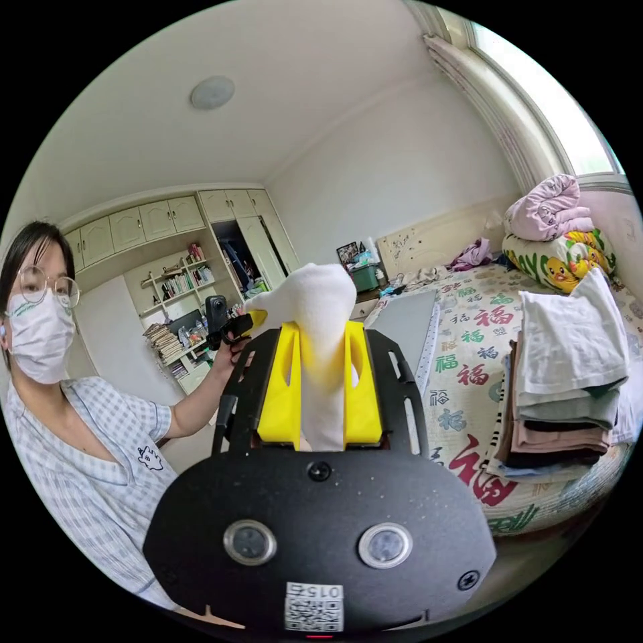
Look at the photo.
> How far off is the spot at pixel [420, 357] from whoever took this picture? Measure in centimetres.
70.4
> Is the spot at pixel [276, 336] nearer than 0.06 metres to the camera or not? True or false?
false
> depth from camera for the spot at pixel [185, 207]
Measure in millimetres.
1696
